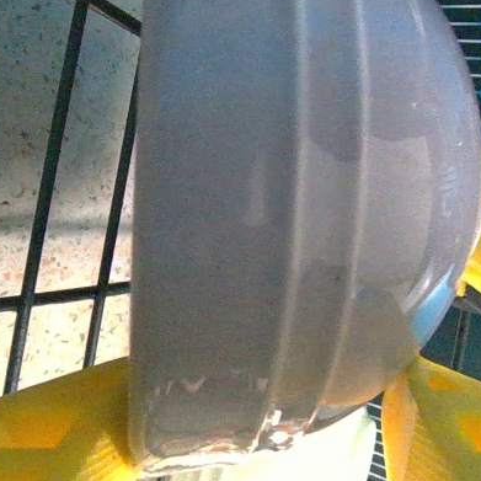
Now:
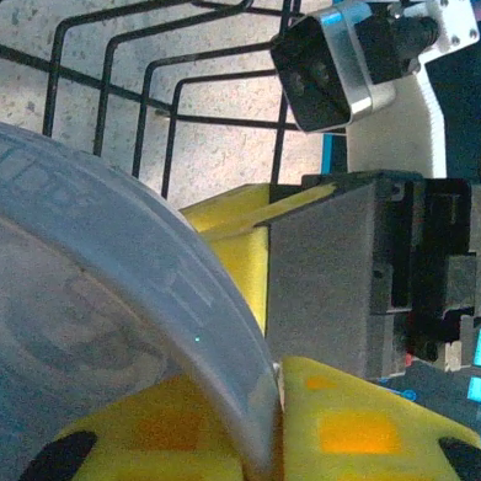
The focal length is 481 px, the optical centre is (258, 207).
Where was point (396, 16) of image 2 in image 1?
moved
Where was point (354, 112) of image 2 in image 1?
moved
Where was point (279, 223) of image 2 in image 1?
moved
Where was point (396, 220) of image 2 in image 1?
moved
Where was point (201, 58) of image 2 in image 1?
hidden
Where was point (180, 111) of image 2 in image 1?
hidden
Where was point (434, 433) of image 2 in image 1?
on the gripper
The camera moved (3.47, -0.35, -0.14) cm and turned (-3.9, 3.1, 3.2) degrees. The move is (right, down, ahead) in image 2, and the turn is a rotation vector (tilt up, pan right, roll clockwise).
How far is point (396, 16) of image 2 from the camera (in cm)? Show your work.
Same point in image 1: it moved, so can't triangulate
Estimated depth ≈ 16.9 cm
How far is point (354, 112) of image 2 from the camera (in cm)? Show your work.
Same point in image 1: it moved, so can't triangulate
Estimated depth ≈ 17.7 cm
